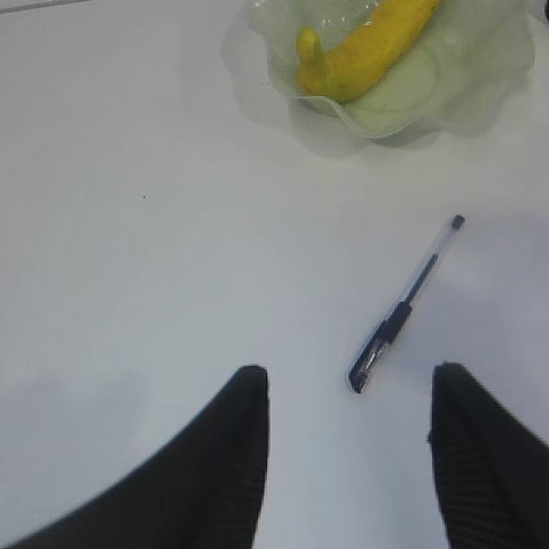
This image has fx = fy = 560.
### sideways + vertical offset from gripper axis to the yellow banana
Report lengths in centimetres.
0.4 left, 4.9 up

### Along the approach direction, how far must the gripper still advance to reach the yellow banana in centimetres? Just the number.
33.7

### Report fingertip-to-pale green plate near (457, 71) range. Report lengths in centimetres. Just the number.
41.4

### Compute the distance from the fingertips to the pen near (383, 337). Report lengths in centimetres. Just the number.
25.1

